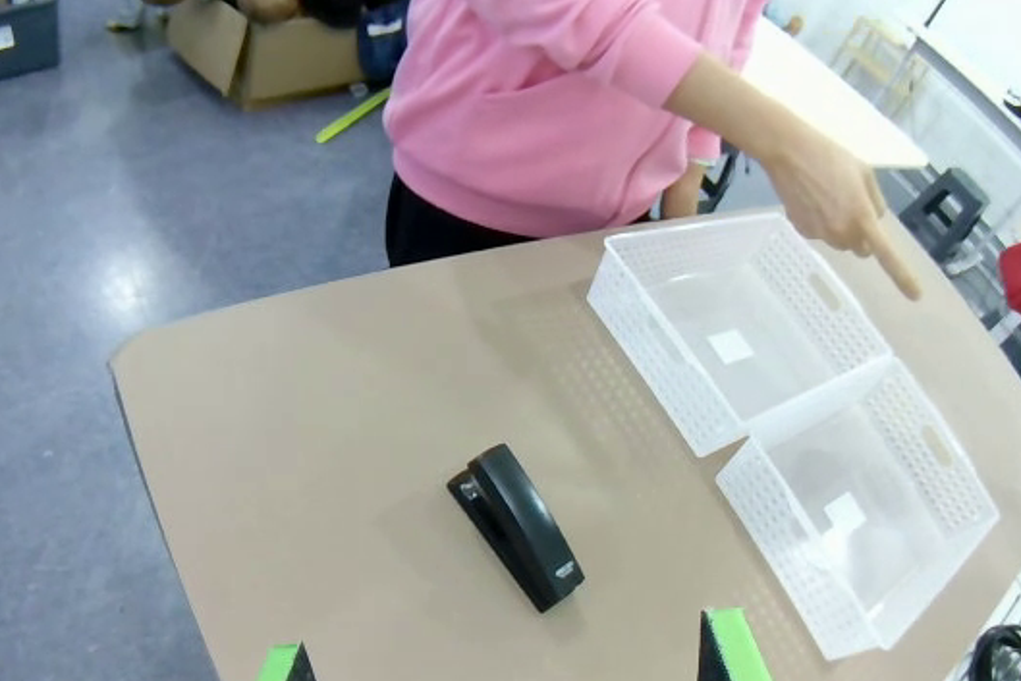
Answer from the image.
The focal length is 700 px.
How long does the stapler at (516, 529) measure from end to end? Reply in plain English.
Roughly 4.5 inches at its longest.
